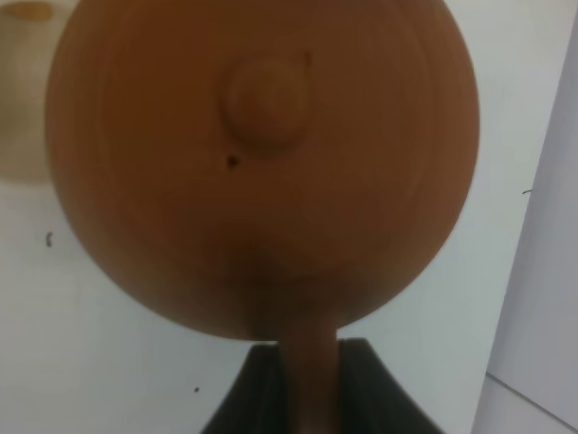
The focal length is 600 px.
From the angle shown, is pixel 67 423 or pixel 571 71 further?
pixel 571 71

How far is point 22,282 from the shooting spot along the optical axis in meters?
0.223

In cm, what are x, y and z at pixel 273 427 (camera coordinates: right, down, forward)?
(-0.2, 3.2, 9.2)

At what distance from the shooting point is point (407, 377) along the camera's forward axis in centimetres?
43.7

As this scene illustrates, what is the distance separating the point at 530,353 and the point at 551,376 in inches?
0.92

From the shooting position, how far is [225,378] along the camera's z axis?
310 mm

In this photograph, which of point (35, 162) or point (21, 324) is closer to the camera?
point (35, 162)

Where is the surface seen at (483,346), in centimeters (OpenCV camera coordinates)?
(16.0, 10.7, 50.4)

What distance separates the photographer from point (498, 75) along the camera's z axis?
38.1 centimetres

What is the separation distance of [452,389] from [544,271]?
0.120 meters

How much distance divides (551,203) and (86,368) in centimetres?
36.6

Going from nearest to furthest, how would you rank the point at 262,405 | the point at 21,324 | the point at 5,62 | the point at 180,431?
1. the point at 262,405
2. the point at 5,62
3. the point at 21,324
4. the point at 180,431

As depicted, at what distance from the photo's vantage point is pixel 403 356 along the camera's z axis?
0.423 meters

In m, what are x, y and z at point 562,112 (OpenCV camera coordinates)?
(0.199, -0.076, 0.448)

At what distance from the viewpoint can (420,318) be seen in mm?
420

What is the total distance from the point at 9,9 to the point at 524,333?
0.465 meters

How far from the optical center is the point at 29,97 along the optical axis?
0.182 m

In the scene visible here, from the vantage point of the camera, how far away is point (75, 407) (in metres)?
0.257

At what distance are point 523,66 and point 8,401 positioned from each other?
349 millimetres

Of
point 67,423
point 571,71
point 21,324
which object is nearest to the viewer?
point 21,324

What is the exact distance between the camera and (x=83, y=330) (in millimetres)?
246

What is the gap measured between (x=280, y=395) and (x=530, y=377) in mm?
472

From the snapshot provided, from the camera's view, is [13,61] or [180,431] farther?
[180,431]
